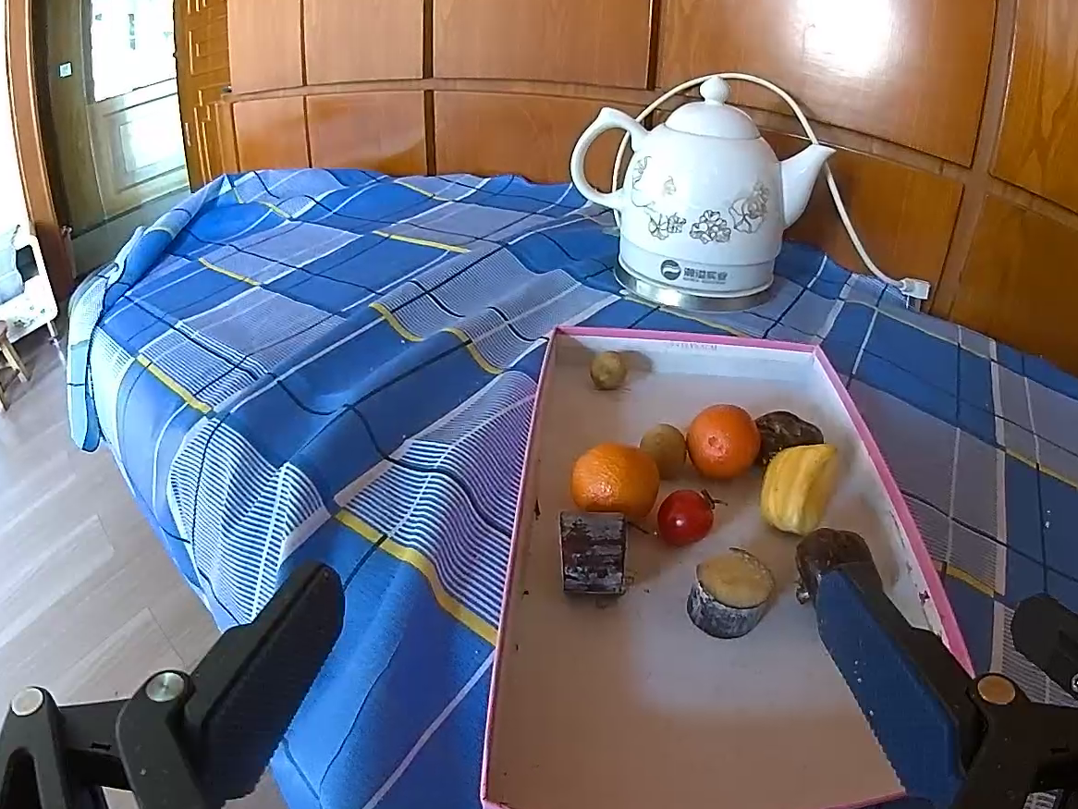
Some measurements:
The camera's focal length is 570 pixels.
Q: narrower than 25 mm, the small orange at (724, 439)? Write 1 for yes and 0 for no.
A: 0
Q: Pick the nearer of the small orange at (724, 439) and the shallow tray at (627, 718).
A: The shallow tray is the nearer one.
